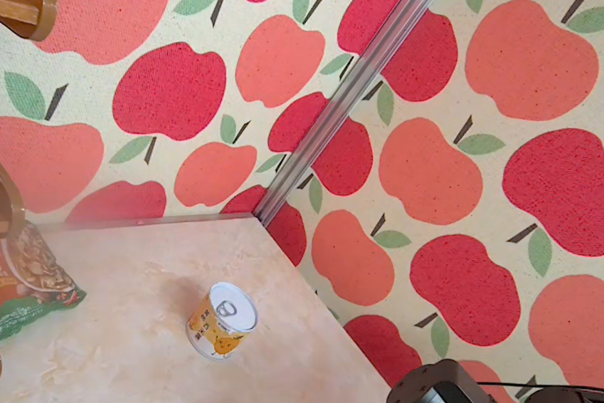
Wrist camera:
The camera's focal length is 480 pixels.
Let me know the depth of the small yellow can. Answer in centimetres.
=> 58.7 cm.
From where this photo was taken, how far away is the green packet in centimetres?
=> 49.4 cm.
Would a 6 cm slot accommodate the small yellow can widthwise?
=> No.
